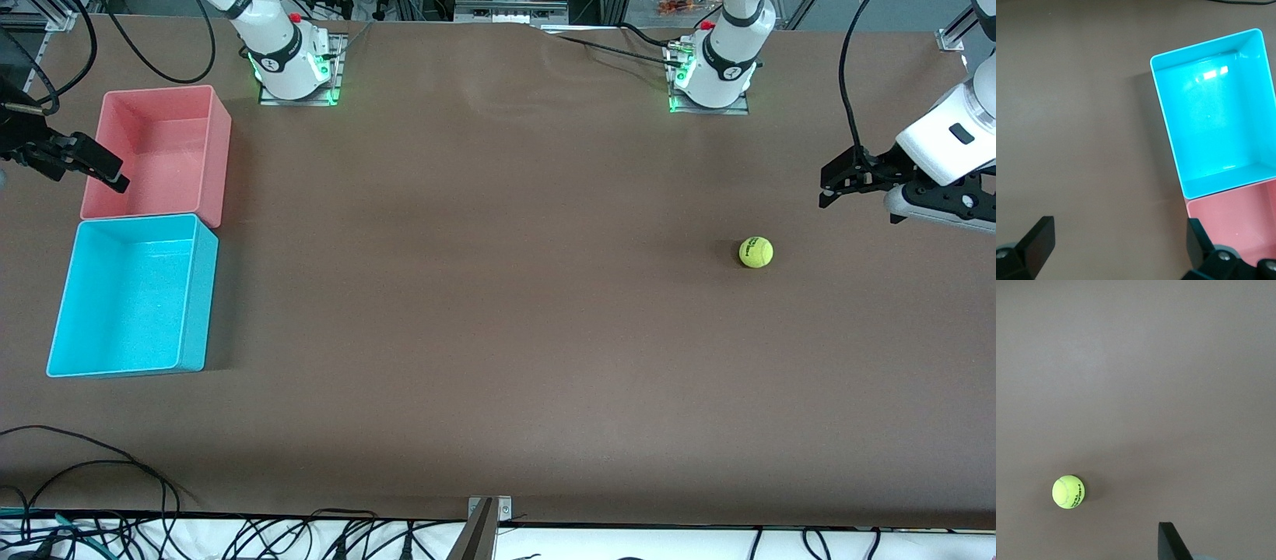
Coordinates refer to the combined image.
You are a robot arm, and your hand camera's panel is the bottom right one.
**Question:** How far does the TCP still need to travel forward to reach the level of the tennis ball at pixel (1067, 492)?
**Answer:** 37.2cm or so.

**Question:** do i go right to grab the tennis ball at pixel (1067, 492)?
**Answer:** Nope

